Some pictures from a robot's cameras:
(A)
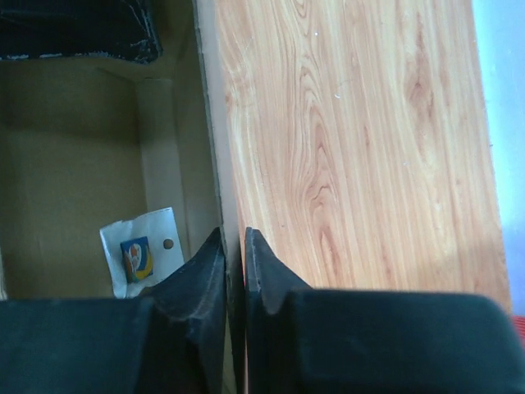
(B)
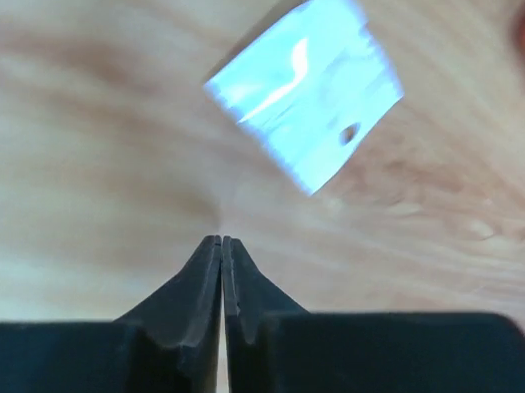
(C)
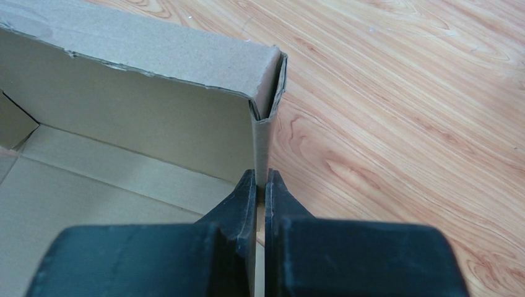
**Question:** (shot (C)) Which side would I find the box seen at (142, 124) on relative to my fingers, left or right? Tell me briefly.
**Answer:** Left, as far as I can tell.

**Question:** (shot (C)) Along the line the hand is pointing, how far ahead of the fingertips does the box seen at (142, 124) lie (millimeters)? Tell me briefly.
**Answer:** About 36 mm, forward only.

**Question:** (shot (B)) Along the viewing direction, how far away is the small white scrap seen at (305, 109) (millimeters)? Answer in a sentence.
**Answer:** It's about 149 mm away.

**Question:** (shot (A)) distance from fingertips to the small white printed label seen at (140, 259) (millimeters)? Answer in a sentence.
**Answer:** I'd put it at 123 mm.

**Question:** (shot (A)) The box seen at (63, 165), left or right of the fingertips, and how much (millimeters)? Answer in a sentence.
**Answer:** It's 107 mm left.

